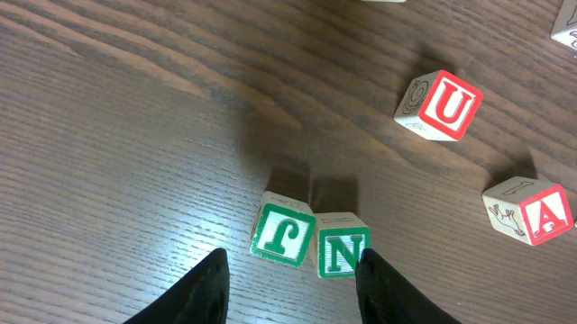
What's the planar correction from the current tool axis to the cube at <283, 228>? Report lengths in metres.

It's 0.003 metres left and 0.029 metres down in the gripper's frame.

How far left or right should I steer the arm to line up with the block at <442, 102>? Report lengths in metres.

It comes to 0.084 metres right.

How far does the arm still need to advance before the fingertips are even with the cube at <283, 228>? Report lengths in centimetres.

About 5.5 centimetres, forward only.

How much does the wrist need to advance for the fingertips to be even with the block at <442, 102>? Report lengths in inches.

About 3.5 inches along the axis.

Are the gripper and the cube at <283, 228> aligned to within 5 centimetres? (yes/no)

yes

